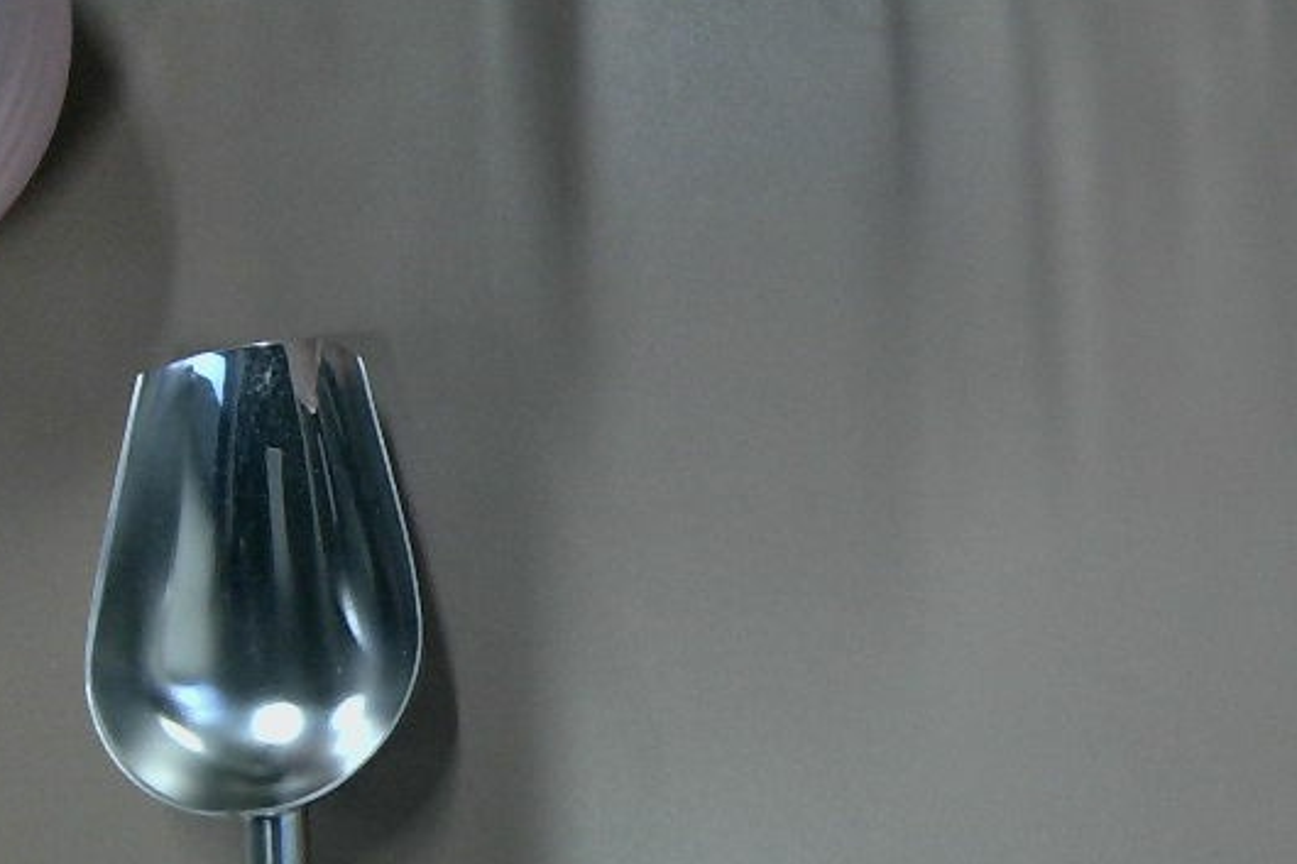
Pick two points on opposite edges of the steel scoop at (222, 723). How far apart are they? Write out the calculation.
Physical size ≈ 8.6 cm
Edges: (92, 708), (386, 743)
Size in pixels = sqrt((386 - 92)^2 + (743 - 708)^2) = 296 px
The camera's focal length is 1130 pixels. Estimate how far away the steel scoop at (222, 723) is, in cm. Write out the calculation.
Depth = focal length * physical size / size in pixels = 1130 * 8.6 / 296 = 32.8 cm
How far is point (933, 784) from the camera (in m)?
0.38
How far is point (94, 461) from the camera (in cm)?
37.0
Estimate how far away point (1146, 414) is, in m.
0.38
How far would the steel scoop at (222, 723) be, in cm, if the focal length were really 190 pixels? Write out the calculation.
Depth = focal length * physical size / size in pixels = 190 * 8.6 / 296 = 5.5 cm
